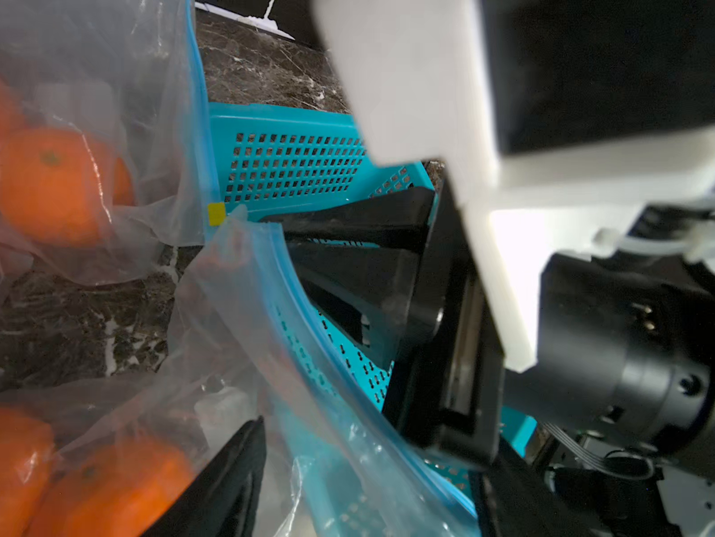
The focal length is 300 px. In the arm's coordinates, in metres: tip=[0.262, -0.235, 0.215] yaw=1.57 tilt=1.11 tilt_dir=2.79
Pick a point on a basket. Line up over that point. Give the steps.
Basket: at (294, 163)
Where the gripper would land: (360, 431)
Gap right in the image ≈ 0.009 m (measured in the arm's xy plane; from this camera angle, the point appears left of the landing spot)
Gap up in the image ≈ 0.238 m
Image right, in the arm's axes = (cos(yaw), sin(yaw)) = (cos(1.57), sin(1.57)) = (0.001, 1.000)
Image up, in the arm's axes = (-sin(yaw), cos(yaw)) = (-1.000, 0.001)
Move = gap right * image right + gap up * image up = 0.009 * (0.001, 1.000) + 0.238 * (-1.000, 0.001) = (-0.238, 0.009) m
Goal = tip + move = (0.262, -0.235) + (-0.238, 0.009) = (0.024, -0.226) m
Length of the move = sqrt((-0.238)^2 + 0.009^2) = 0.238 m
Already lined up (within 0.02 m)? 0.238 >= 0.02, so no
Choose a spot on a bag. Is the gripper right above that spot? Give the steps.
Bag: at (73, 151)
Where the gripper would land: (360, 431)
Gap right in the image ≈ -0.138 m
Gap up in the image ≈ 0.152 m
Image right, in the arm's axes = (cos(yaw), sin(yaw)) = (cos(1.57), sin(1.57)) = (0.001, 1.000)
Image up, in the arm's axes = (-sin(yaw), cos(yaw)) = (-1.000, 0.001)
Move = gap right * image right + gap up * image up = -0.138 * (0.001, 1.000) + 0.152 * (-1.000, 0.001) = (-0.152, -0.138) m
Goal = tip + move = (0.262, -0.235) + (-0.152, -0.138) = (0.110, -0.373) m
Length of the move = sqrt((-0.152)^2 + (-0.138)^2) = 0.205 m
Lined up (within 0.02 m)? 0.205 >= 0.02, so no
